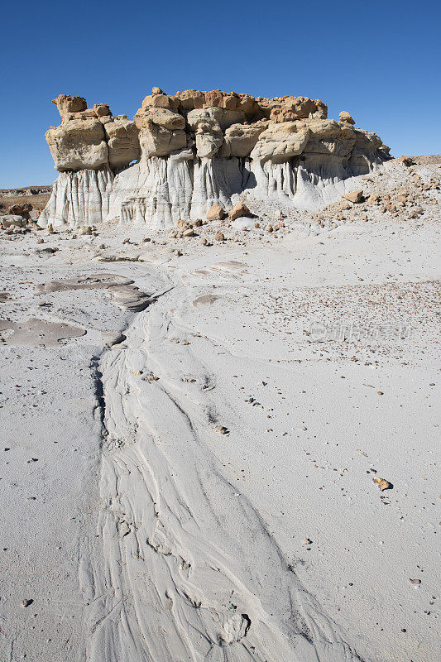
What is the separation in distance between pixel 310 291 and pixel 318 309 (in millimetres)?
1906

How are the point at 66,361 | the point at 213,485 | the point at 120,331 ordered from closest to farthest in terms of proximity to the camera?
1. the point at 213,485
2. the point at 66,361
3. the point at 120,331

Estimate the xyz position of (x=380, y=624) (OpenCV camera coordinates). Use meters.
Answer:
(1.21, 2.23, 2.87)

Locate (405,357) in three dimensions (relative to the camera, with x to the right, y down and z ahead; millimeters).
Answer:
(3493, 493, 7168)

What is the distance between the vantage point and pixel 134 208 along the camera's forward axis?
22250 millimetres

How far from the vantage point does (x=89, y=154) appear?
74.4 feet

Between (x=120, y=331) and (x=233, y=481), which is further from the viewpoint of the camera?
(x=120, y=331)

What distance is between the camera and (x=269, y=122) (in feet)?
68.2

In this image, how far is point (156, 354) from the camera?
777 centimetres

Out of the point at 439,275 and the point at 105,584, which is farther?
the point at 439,275

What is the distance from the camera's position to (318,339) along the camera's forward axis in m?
8.16

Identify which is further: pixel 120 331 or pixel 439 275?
pixel 439 275

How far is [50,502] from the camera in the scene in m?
3.93

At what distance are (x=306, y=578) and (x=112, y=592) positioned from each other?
1.62 m

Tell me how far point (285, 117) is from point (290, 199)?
13.8 ft

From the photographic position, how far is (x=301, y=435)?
505 cm

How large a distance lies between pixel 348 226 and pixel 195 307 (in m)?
9.96

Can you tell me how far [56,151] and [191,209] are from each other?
920cm

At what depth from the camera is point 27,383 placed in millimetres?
6195

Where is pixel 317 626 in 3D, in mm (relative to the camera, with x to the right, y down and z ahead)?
(734, 2235, 2869)

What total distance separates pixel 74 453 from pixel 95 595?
193 cm

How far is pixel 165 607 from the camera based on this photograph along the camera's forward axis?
302 centimetres

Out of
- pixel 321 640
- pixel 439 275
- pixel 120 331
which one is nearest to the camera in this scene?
pixel 321 640
